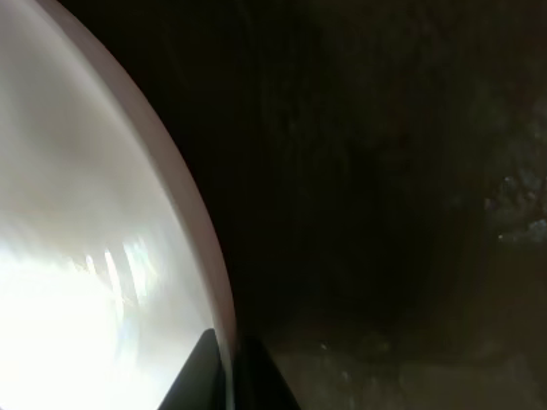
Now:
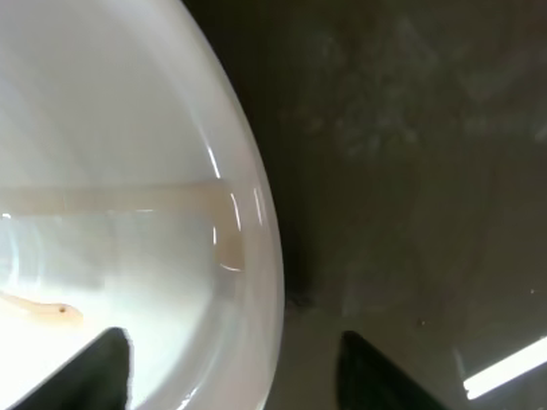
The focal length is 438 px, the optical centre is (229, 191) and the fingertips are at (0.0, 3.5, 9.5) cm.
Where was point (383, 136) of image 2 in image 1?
out of view
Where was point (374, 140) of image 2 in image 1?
[540, 226]
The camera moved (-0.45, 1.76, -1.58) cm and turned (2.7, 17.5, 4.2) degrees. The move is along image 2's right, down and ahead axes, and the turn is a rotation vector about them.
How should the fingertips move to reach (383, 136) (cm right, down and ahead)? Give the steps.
Match in image 1: out of view, so can't triangulate
Depth ≈ 9.6 cm
Right of the camera = (x - centre x) × depth / focal length = (383 - 229) × 9.6 / 438 = 3.4 cm
Down from the camera = (y - centre y) × depth / focal length = (136 - 191) × 9.6 / 438 = -1.2 cm
From the fingertips = (right, down, depth) - fingertips = (3.4, -1.2, 9.6) - (0.0, 3.5, 9.5) = (3.4, -4.7, 0.1) cm
Between the fingers? no
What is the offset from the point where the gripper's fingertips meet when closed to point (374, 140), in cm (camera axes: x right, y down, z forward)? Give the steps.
Match in image 1: (540, 226)
Lens distortion: small
Without the rotation = (540, 226) rotated by (-2.7, -17.5, -4.2) degrees = (373, 225)
Shift in y = 225 - 140 = 85 px
Pixels from centre = 225 - 191 = 34 px
Depth = (focal length × move down - pixels from centre × move ahead) / shift = (438 × 1.76 - 34 × (-1.58)) / 85 = (770.88 - (-53.72)) / 85 = 824.6 / 85 = 9.7 cm
Right of the camera = (x - centre x) × depth / focal length = (374 - 229) × 9.7 / 438 = 3.2 cm
Down from the camera = (y - centre y) × depth / focal length = (140 - 191) × 9.7 / 438 = -1.1 cm
From the fingertips = (right, down, depth) - fingertips = (3.2, -1.1, 9.7) - (0.0, 3.5, 9.5) = (3.2, -4.6, 0.2) cm
Between the fingers? no
